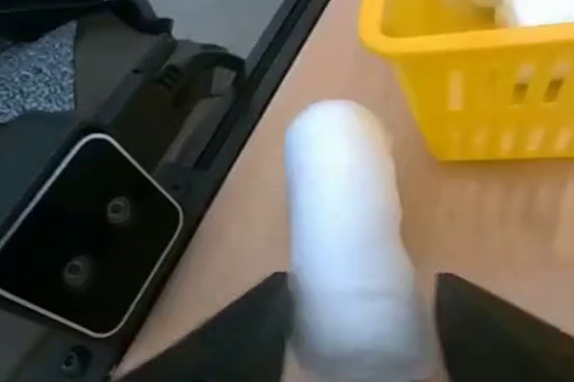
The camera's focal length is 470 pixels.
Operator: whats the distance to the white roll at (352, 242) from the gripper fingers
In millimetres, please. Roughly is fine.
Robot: It measures 12mm.
